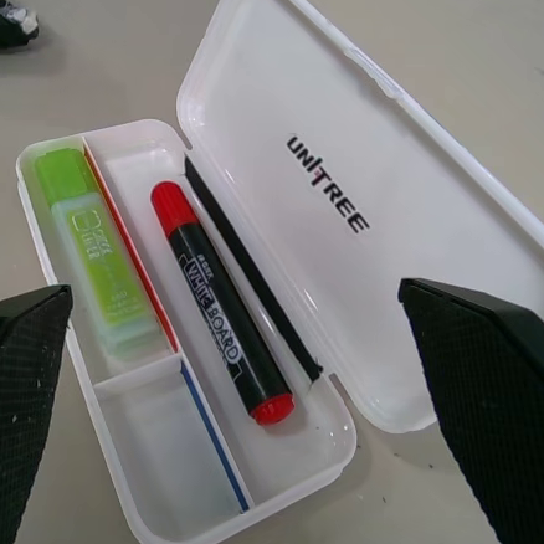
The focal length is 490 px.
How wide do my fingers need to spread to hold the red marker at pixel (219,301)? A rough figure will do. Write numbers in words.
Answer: seventeen millimetres
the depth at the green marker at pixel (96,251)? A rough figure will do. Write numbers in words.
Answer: two hundred fifteen millimetres
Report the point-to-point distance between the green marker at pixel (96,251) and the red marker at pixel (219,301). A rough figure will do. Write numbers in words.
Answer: fifty-nine millimetres
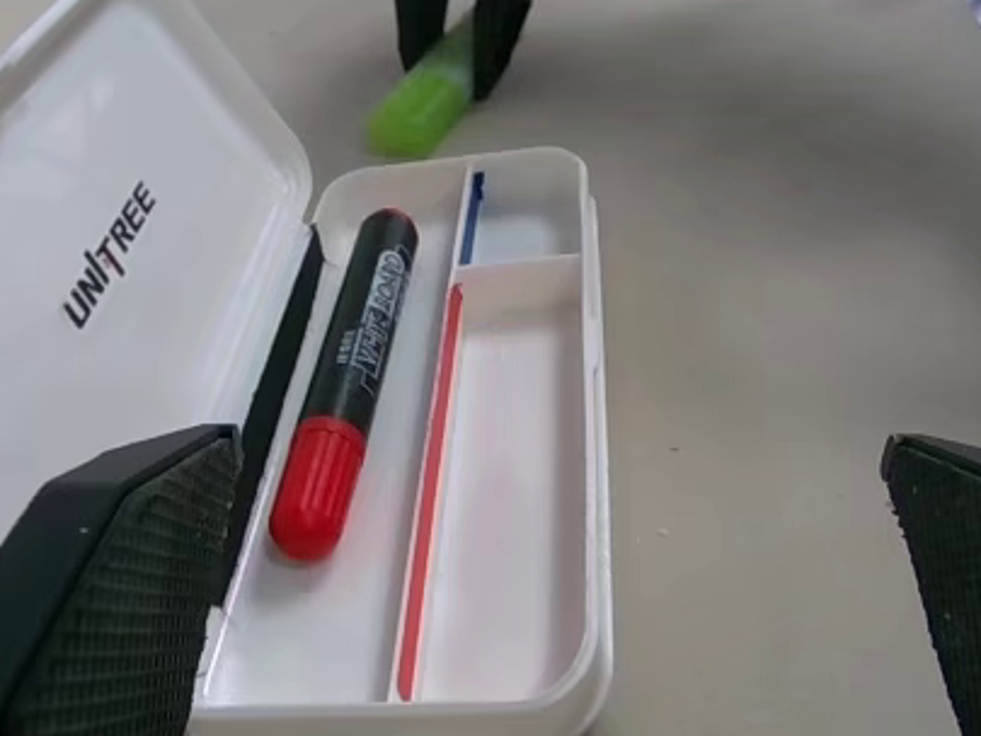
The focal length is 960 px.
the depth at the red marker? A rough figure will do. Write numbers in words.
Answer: two hundred twelve millimetres
